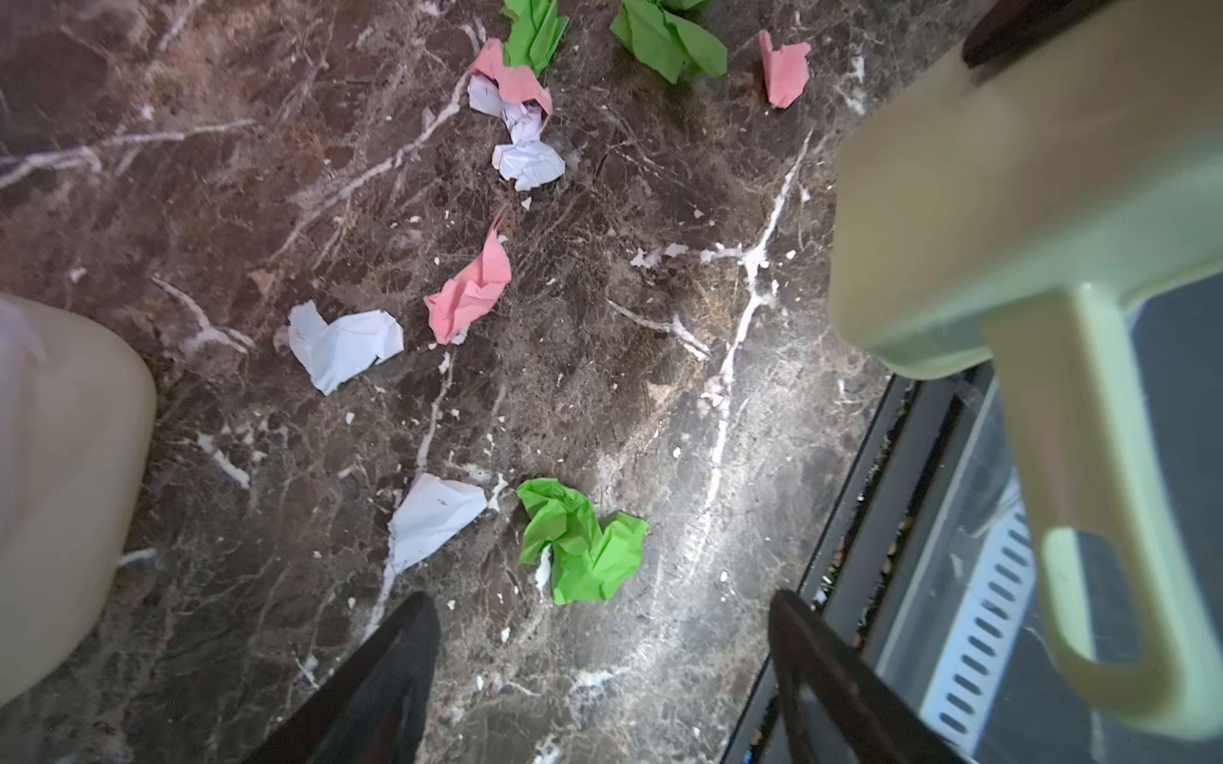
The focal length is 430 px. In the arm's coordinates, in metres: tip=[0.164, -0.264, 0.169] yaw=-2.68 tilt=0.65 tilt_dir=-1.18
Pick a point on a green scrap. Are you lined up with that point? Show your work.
Green scrap: at (596, 552)
Where the gripper would land if it went straight down: (580, 522)
Offset right in the image ≈ 0.009 m
Offset up in the image ≈ -0.016 m
Image right, in the arm's axes = (cos(yaw), sin(yaw)) = (cos(-2.68), sin(-2.68)) = (-0.895, -0.445)
Image up, in the arm's axes = (-sin(yaw), cos(yaw)) = (0.445, -0.895)
Move = offset right × image right + offset up × image up = 0.009 × (-0.895, -0.445) + (-0.016) × (0.445, -0.895) = (-0.015, 0.010) m
Goal = tip + move = (0.164, -0.264) + (-0.015, 0.010) = (0.149, -0.254) m
Distance to move = √((-0.015)² + 0.010²) = 0.018 m
Lined up (within 0.02 m)? 0.018 < 0.02, so yes
